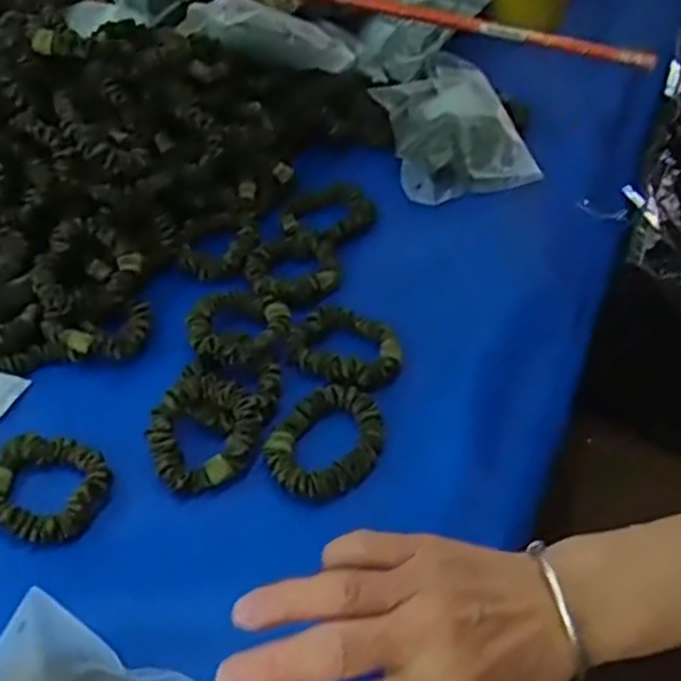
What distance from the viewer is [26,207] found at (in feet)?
1.524

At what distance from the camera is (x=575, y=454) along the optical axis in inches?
26.23

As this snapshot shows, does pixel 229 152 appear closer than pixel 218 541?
No

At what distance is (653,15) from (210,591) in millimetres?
712

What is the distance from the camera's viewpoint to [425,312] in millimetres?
517

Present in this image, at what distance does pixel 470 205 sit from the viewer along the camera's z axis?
567mm

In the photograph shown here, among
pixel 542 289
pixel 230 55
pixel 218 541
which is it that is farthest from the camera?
pixel 230 55

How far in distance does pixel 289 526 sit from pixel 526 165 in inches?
13.75

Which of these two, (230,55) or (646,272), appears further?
(230,55)

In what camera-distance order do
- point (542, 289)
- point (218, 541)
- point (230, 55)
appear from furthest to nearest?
point (230, 55) > point (542, 289) > point (218, 541)

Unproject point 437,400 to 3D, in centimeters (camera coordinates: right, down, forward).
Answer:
(6.3, 3.9, 47.6)

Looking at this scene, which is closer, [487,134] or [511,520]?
[511,520]

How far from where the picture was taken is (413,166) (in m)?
0.575

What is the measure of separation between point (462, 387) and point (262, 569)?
172 mm

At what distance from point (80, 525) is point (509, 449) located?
0.783ft

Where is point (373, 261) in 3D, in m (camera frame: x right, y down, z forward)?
(0.025, -0.060, 0.554)

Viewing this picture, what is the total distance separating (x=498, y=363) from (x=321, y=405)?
11.9 cm

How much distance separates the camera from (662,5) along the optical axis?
769 millimetres

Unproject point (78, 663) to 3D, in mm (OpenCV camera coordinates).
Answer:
(-110, 136, 308)

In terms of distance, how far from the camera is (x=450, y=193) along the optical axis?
1.885 ft

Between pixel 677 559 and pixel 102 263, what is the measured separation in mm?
384

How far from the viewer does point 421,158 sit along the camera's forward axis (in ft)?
1.877

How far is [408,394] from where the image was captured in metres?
0.488
